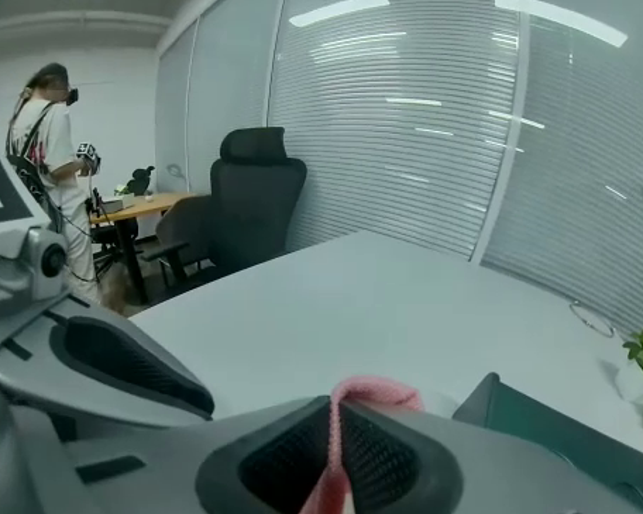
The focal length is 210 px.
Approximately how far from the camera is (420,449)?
45mm

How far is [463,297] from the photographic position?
39.2 centimetres

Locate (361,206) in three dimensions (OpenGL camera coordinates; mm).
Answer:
(159, 206, -841)

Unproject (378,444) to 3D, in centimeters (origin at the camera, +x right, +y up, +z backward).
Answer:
(2.1, -7.2, -6.1)

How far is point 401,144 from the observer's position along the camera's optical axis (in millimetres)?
687

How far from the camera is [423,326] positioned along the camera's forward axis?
302 mm

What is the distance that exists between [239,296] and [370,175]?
665 mm

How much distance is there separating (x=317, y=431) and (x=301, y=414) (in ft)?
0.057

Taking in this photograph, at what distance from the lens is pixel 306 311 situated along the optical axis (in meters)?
0.322

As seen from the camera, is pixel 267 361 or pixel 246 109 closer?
pixel 267 361

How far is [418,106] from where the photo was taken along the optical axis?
2.013 feet

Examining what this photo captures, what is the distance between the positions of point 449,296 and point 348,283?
0.216 metres

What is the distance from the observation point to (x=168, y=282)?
1.415 m

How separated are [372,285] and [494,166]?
56.4 centimetres

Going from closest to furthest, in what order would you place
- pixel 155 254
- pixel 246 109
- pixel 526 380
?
pixel 526 380 < pixel 155 254 < pixel 246 109

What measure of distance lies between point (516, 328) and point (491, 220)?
40.1 cm

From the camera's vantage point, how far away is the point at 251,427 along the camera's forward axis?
0.208ft

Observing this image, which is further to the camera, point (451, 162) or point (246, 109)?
point (246, 109)

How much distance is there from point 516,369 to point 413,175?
2.167 ft

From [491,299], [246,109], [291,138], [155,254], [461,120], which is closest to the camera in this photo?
[491,299]

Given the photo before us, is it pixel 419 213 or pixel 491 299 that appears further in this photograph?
pixel 419 213

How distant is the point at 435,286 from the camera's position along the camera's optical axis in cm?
43.3

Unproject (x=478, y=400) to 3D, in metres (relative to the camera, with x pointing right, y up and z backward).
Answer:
(0.126, -0.113, -0.120)
